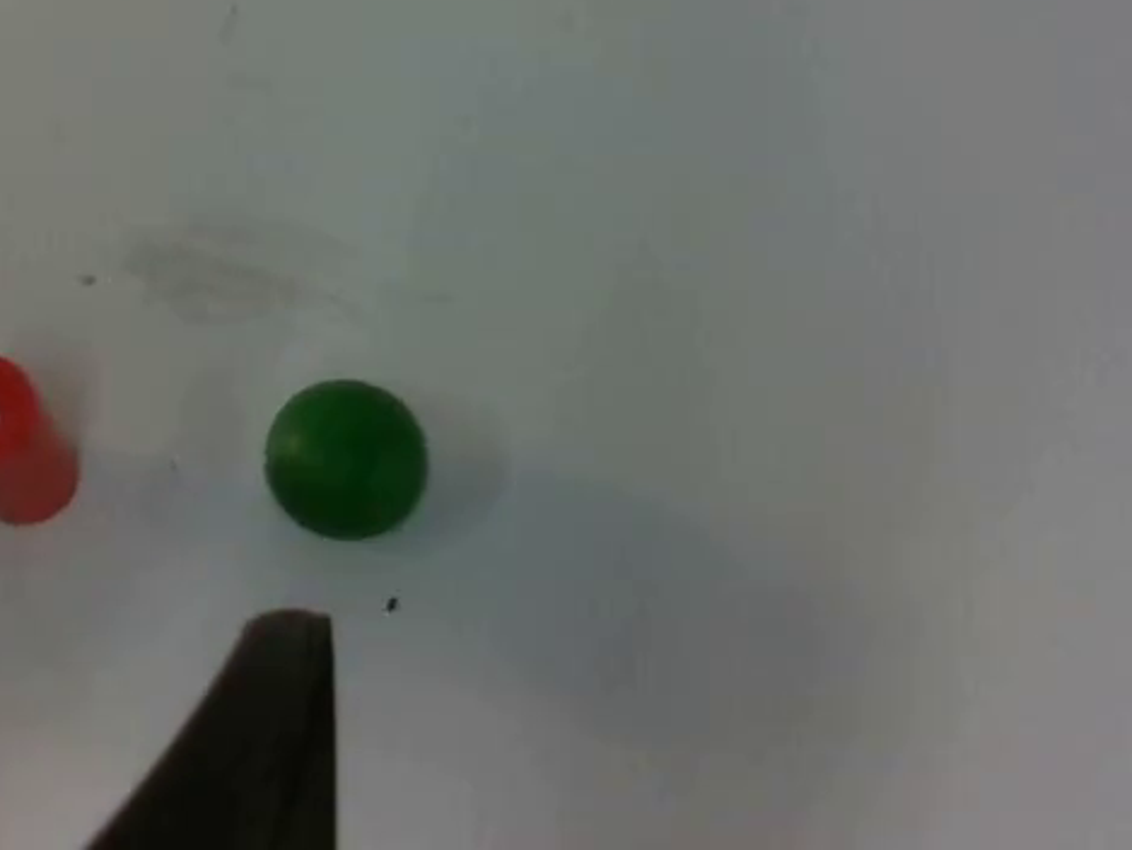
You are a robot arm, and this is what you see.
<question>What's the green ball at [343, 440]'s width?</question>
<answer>0.042 m.</answer>
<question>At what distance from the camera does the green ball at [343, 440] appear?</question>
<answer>0.384 m.</answer>
